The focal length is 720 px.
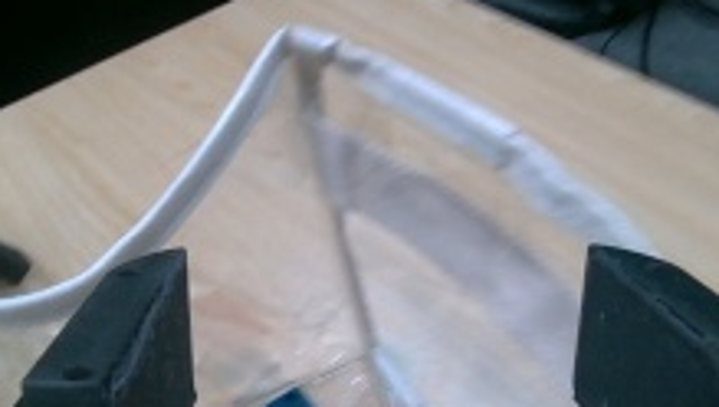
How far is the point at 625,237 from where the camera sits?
159 mm

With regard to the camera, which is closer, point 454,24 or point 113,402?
point 113,402

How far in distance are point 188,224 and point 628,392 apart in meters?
0.390

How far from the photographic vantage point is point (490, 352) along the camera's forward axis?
372mm

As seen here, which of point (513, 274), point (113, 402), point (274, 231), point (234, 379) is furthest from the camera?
point (274, 231)

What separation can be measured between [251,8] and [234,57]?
0.260ft

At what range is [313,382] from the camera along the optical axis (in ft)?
1.192

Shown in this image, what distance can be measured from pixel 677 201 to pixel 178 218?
360 mm

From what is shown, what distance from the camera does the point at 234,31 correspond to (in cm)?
61.9

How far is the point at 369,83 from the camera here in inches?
8.05

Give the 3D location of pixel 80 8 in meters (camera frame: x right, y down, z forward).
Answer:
(-0.478, -0.334, 1.216)

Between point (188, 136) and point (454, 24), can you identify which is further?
point (454, 24)

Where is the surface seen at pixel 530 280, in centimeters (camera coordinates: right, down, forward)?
(5.0, 2.3, 21.4)

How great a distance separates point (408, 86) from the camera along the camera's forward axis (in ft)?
0.648

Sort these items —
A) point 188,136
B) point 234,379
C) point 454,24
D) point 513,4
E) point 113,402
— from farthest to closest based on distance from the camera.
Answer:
point 513,4, point 454,24, point 188,136, point 234,379, point 113,402

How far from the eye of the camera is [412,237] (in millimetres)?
237

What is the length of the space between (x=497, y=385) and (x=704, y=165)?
219 mm

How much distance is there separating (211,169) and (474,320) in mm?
240

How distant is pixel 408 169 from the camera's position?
0.230 meters

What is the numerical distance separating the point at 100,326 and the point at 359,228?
1.204 ft

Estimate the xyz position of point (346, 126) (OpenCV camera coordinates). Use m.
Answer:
(-0.005, -0.024, 0.230)

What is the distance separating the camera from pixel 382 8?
633 mm

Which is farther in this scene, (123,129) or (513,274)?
(123,129)
